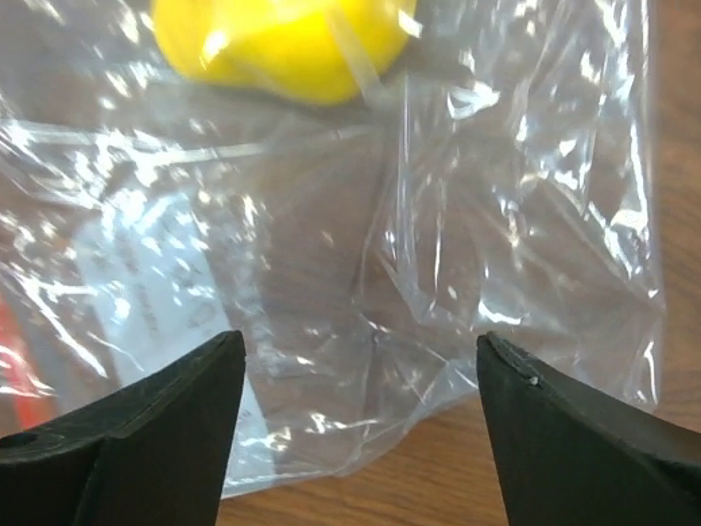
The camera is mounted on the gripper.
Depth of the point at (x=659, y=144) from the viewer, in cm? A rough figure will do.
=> I'd estimate 20 cm.
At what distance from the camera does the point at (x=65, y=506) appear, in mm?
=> Its depth is about 62 mm.
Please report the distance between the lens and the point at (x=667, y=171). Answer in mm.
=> Maybe 199 mm.
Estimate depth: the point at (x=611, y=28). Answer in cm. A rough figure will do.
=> 19 cm, roughly.
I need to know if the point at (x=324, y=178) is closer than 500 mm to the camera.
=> yes
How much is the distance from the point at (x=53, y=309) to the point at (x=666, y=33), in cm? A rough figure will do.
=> They're about 26 cm apart.
